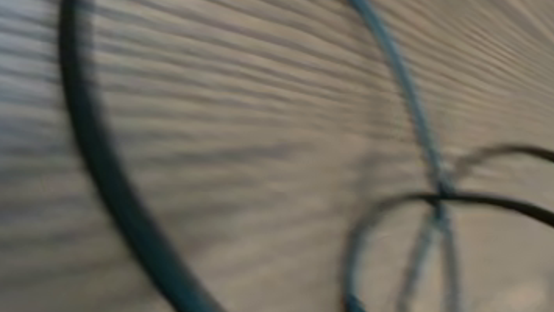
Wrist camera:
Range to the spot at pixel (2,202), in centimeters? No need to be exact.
Roughly 12 centimeters.

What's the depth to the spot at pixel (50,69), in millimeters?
Roughly 119 millimeters.

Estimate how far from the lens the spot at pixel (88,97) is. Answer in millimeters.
Roughly 127 millimeters.

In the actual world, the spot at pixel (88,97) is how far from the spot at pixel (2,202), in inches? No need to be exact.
Roughly 1 inch.

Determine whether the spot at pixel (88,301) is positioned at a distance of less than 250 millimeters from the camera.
Yes.

